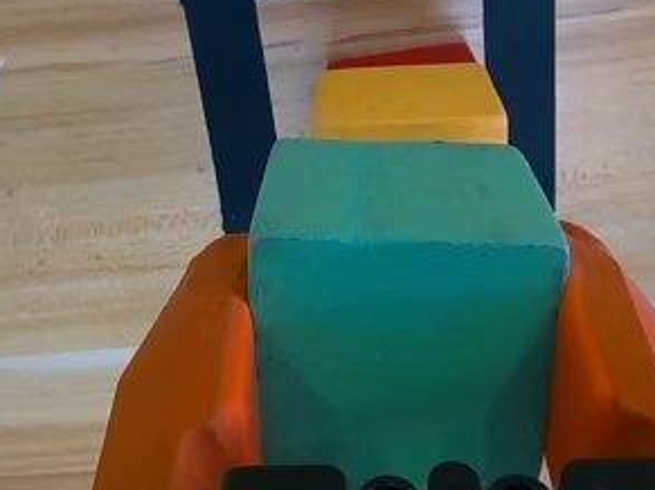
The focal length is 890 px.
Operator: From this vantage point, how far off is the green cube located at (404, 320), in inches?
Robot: 4.7 in
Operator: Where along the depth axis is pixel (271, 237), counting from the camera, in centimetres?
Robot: 11.7 cm
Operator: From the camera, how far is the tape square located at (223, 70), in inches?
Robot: 9.9 in
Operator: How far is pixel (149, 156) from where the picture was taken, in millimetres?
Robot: 264 mm
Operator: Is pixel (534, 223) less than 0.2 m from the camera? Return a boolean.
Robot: True
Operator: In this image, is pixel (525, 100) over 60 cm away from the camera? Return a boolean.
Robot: False
